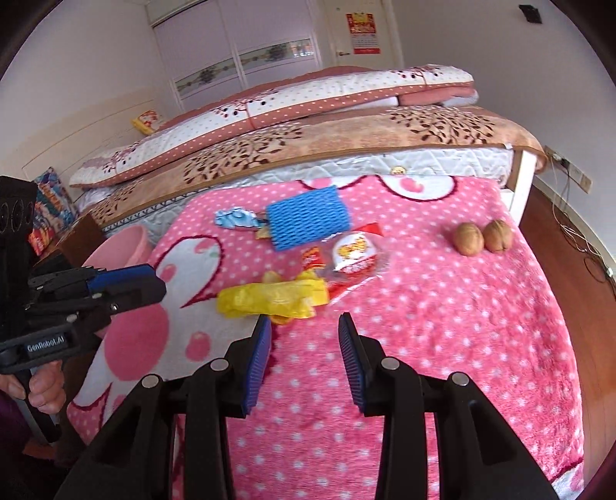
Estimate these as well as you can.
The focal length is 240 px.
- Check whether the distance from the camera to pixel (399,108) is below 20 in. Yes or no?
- No.
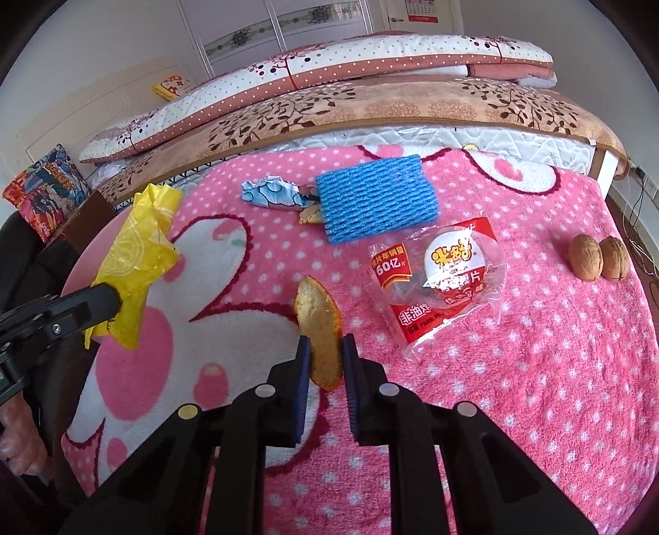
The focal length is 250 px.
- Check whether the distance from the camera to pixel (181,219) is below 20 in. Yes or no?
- Yes.
